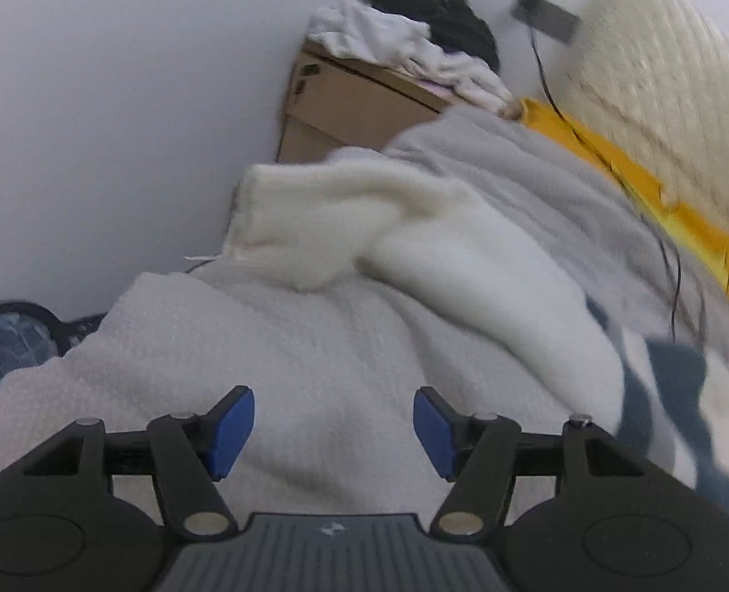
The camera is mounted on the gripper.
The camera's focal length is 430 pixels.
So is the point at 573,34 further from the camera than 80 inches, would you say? No
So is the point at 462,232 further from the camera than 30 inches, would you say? No
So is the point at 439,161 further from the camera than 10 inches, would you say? Yes
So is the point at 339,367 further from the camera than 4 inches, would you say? Yes
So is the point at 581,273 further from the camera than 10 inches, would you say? Yes
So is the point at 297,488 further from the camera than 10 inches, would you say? No
